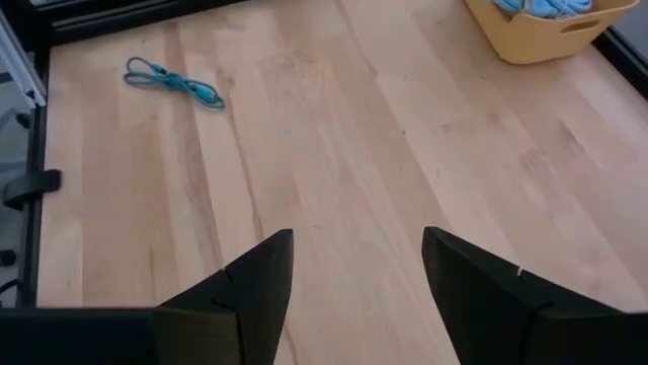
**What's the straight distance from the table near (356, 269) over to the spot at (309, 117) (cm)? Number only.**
19.2

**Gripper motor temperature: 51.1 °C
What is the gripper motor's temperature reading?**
The gripper motor's temperature reads 51.1 °C.

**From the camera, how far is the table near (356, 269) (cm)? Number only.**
32.7

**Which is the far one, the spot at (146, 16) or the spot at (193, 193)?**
spot at (146, 16)

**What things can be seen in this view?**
A wooden tabletop with a black frame, a bundled teal cord, a tan basket holding something blue, and two black gripper fingers.

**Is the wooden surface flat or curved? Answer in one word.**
Flat

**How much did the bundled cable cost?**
Can't tell from the photo.

